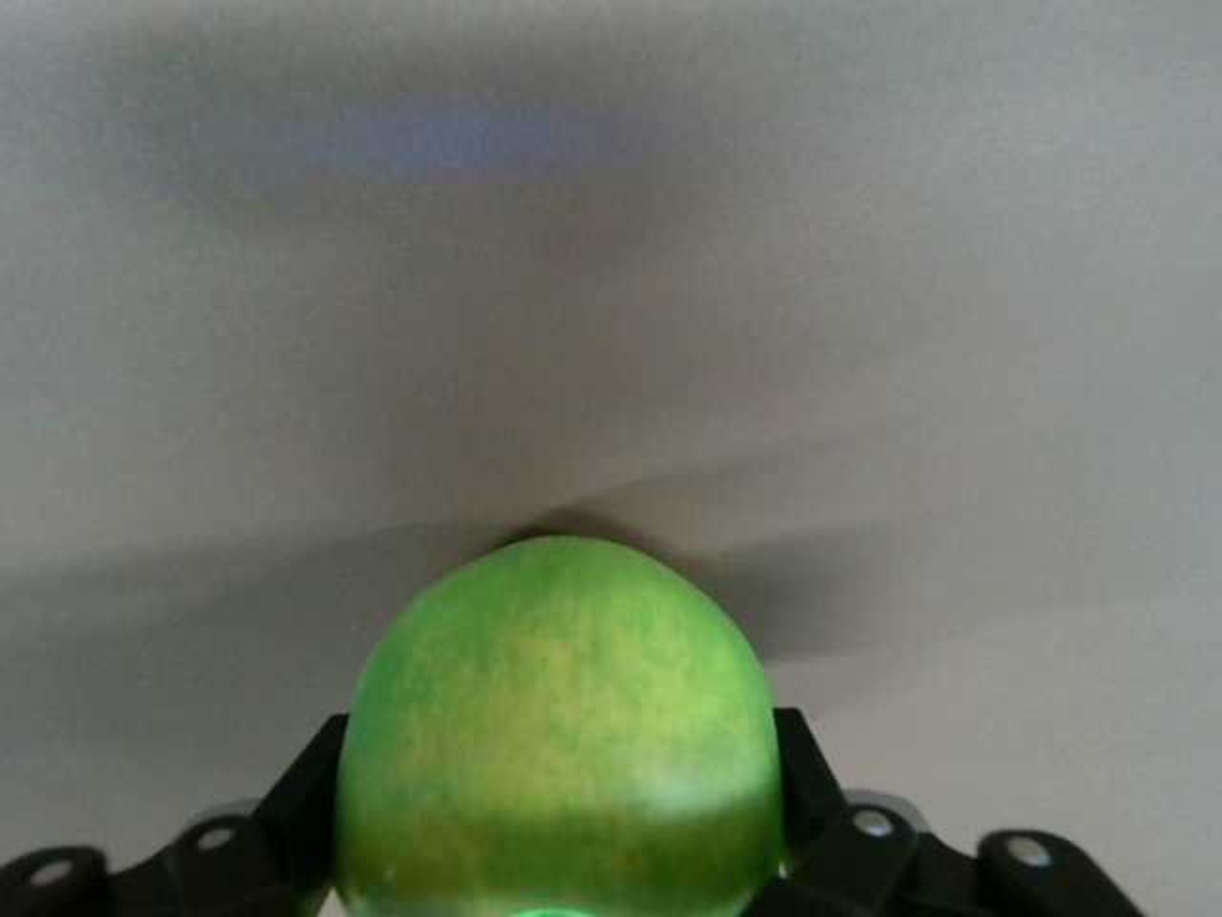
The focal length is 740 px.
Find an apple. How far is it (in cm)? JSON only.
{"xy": [562, 736], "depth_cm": 10.6}
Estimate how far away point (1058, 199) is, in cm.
12.0
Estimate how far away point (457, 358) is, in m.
0.131
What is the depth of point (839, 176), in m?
0.116
